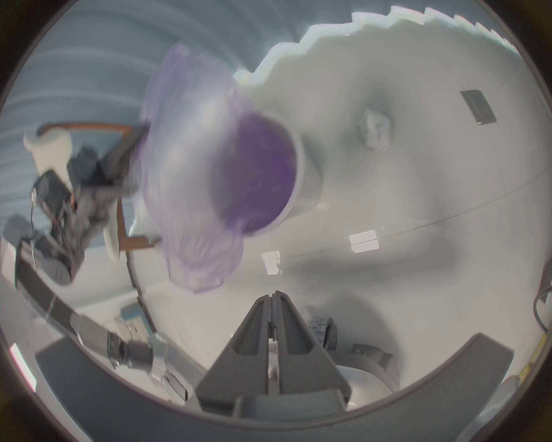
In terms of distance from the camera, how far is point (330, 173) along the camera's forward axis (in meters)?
0.399

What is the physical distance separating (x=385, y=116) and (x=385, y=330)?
638 millimetres

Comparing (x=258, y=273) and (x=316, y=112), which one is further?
(x=258, y=273)

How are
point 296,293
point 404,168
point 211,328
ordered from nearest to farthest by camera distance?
point 404,168
point 296,293
point 211,328

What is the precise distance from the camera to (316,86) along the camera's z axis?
1.254ft

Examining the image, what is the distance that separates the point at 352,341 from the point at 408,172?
555mm

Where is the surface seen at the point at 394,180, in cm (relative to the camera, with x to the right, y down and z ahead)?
(30.5, -10.3, 31.4)

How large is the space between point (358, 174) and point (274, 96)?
1.393 ft

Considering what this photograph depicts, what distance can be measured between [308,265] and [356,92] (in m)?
0.556

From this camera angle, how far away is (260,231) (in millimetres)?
235

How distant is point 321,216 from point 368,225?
0.434 feet

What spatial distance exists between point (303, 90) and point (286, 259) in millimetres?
586

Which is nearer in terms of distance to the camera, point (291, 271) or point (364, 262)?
point (364, 262)

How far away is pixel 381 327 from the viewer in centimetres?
34.3

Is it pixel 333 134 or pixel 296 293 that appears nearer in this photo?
pixel 333 134

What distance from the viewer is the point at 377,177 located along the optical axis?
336 mm

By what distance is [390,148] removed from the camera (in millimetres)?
307

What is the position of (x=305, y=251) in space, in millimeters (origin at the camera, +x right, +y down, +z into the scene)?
(95, 95, 457)

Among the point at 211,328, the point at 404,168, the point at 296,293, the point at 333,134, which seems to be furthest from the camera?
the point at 211,328

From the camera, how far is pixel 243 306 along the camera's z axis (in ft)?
2.059

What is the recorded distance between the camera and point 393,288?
328 mm

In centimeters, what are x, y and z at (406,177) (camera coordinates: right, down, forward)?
(33.4, -11.1, 29.7)

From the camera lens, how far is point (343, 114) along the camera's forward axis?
35.7cm
